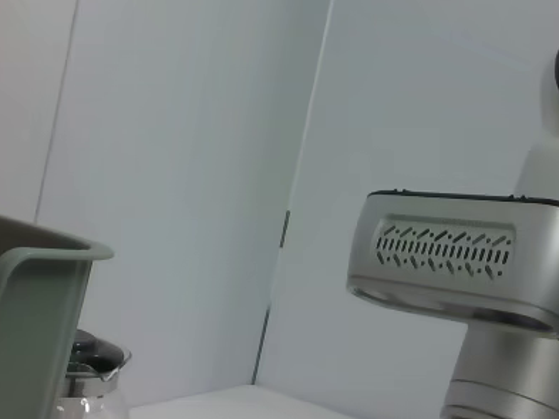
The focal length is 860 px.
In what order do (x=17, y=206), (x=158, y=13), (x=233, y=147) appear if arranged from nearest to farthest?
(x=17, y=206) < (x=158, y=13) < (x=233, y=147)

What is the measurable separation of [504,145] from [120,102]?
16.72 inches

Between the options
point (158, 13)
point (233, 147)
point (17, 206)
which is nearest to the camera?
point (17, 206)

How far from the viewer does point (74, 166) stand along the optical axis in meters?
0.692

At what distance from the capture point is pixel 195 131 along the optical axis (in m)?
0.834

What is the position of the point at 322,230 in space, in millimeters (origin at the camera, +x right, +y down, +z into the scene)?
(49, 25, 1005)

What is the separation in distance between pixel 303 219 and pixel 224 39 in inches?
10.18

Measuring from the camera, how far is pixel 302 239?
1.014 metres

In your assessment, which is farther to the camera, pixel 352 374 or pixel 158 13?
pixel 352 374

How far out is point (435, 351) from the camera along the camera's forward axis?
0.935 meters

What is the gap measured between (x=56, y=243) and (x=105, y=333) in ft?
1.311

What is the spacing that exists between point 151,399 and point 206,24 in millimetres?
368

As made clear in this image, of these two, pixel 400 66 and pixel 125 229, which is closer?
pixel 125 229

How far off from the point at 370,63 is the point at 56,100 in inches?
17.72

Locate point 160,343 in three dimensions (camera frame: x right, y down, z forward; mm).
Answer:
(-116, 130, 840)

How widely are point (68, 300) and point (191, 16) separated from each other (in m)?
0.506

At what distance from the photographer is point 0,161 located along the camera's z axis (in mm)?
623

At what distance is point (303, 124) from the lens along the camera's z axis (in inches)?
40.36

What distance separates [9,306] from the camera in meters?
0.307

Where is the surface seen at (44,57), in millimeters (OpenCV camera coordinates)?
(-175, -114, 643)

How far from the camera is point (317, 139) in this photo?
1022 millimetres

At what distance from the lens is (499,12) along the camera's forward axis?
0.950 metres

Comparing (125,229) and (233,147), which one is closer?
(125,229)
